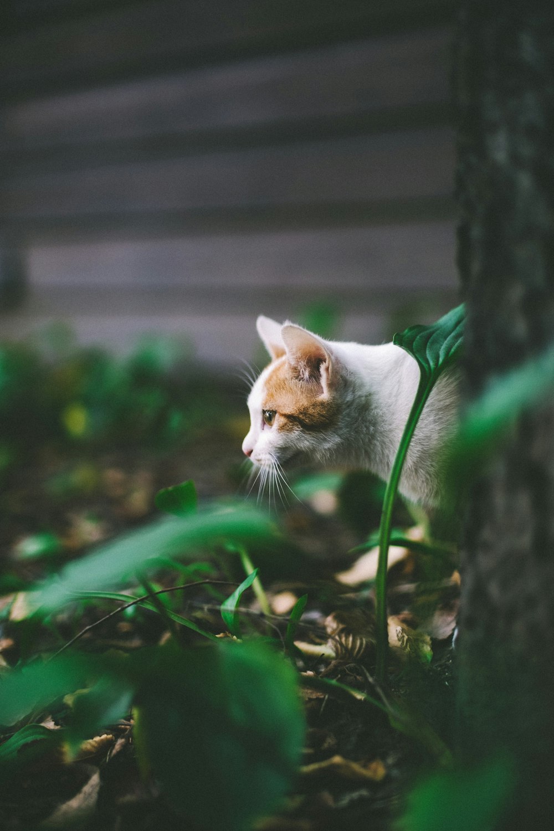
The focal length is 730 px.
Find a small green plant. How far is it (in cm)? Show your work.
Location: (432, 365)
Endpoints: (379, 678), (452, 309)
Size in pixels = √((452 - 379)² + (678 - 309)²) = 376 px
Physical size ≈ 27.0 cm
Depth = focal length × physical size / size in pixels = 730 × 27.0 / 376 = 52.4 cm
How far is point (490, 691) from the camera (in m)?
0.440
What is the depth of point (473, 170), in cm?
45.1
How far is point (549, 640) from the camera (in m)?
0.417
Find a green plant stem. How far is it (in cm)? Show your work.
Location: (388, 522)
Endpoints: (375, 676), (420, 375)
Size in pixels = √((420 - 375)² + (676 - 375)²) = 304 px
Physical size ≈ 21.4 cm
Depth = focal length × physical size / size in pixels = 730 × 21.4 / 304 = 51.4 cm
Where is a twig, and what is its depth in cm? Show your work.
Location: (136, 601)
Endpoints: (51, 656), (231, 580)
Size in pixels = √((231 - 51)² + (656 - 580)²) = 195 px
Physical size ≈ 14.5 cm
Depth = focal length × physical size / size in pixels = 730 × 14.5 / 195 = 54.3 cm
